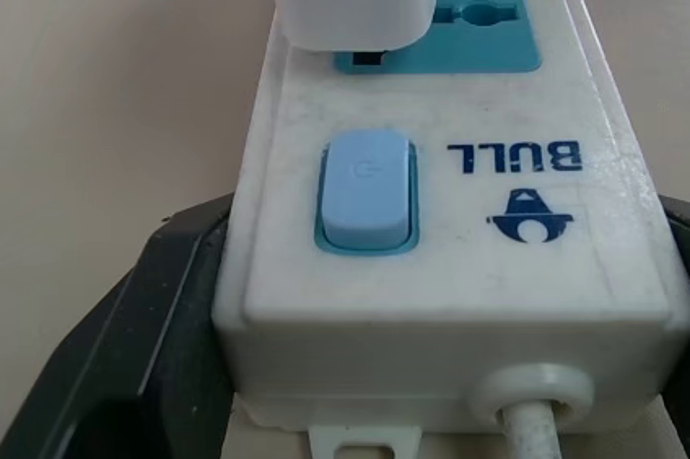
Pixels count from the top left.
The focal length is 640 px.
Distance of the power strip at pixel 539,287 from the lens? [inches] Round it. 3 in.
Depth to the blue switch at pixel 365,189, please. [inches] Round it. 3 in.
